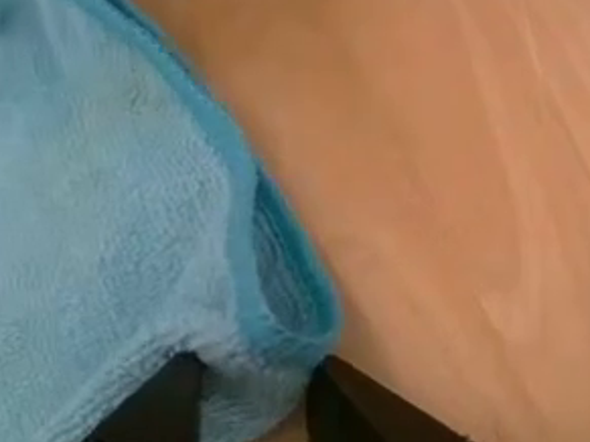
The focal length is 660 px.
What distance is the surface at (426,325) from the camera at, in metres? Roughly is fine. The surface at (426,325) sits about 0.10 m away.
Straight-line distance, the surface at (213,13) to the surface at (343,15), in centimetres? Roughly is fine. Close to 3 cm.
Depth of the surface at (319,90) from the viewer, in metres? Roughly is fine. 0.13 m, roughly.
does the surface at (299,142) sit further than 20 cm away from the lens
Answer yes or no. No
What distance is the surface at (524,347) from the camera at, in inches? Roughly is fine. I'd estimate 4 in.
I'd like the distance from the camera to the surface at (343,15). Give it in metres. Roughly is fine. I'd say 0.13 m.
